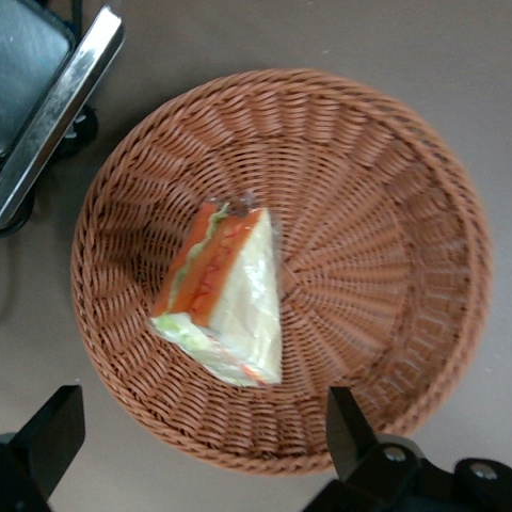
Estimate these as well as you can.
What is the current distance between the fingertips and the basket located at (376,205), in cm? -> Approximately 21.2cm.
